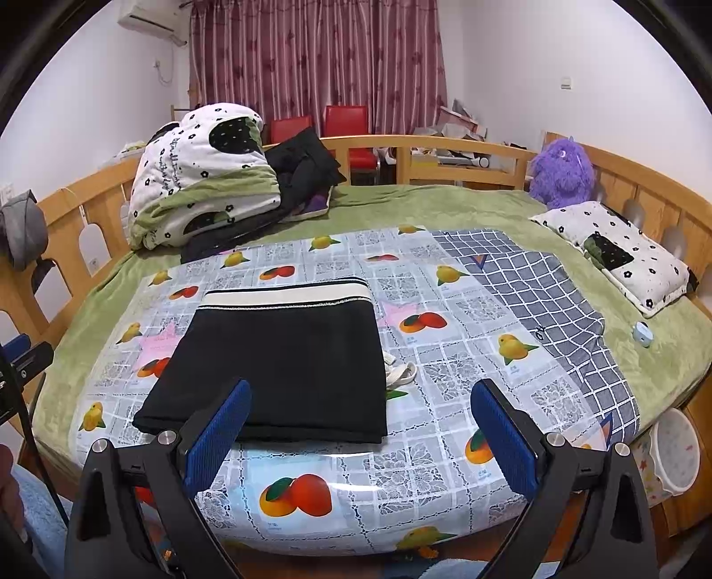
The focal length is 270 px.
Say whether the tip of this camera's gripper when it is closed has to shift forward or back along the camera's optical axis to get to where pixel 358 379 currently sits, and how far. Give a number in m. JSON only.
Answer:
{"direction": "forward", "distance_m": 0.196}

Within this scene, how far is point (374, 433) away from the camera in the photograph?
283 millimetres

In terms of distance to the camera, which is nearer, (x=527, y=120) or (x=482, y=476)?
(x=482, y=476)

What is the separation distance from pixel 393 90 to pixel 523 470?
8.934ft

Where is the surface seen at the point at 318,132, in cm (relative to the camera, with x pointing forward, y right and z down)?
(203.5, -37.5, -149.3)

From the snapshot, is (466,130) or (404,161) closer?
(404,161)

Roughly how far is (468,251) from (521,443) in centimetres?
67.3

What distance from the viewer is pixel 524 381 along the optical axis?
342 millimetres

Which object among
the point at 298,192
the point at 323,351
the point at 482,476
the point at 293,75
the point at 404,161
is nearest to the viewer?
the point at 482,476

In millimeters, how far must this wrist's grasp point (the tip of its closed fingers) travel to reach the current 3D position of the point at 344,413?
186

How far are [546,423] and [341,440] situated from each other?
0.269m

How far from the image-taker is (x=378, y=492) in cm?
24.6

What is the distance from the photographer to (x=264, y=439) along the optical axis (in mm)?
297

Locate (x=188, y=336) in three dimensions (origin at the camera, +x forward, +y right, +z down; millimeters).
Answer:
(402, -297, 56)

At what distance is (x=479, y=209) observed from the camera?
0.978 metres

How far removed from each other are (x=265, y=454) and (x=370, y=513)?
0.464ft

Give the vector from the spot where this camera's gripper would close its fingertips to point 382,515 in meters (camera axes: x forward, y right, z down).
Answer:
(0.099, 0.021, 0.189)

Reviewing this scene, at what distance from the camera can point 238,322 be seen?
0.413 metres

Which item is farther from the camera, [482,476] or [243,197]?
[243,197]

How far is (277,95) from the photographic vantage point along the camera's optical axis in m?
1.831

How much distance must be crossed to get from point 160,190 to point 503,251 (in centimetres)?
107.5

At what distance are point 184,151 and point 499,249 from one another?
995 millimetres

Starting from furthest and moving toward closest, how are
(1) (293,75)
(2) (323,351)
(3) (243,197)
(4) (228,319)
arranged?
(1) (293,75) > (3) (243,197) > (4) (228,319) > (2) (323,351)

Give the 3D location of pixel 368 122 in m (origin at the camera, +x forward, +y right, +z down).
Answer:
(2.082, 0.065, -1.630)

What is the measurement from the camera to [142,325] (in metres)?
0.478

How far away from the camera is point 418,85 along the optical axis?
6.243 ft

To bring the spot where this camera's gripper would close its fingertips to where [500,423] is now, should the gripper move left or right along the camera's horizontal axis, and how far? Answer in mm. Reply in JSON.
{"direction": "right", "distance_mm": 48}
